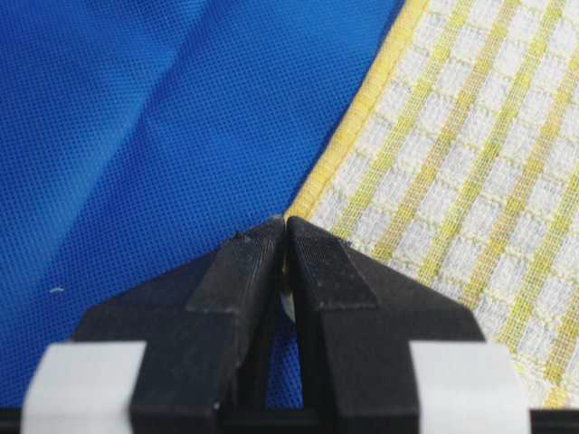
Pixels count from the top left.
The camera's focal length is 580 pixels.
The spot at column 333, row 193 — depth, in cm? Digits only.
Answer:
16.4
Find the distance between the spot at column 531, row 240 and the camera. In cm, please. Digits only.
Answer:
15.9
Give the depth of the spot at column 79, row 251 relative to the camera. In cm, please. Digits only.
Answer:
16.1
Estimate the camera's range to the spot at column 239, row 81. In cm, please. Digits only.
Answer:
17.3
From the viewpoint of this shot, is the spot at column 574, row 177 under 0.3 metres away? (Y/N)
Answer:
Y
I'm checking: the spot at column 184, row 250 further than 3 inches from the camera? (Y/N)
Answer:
Y
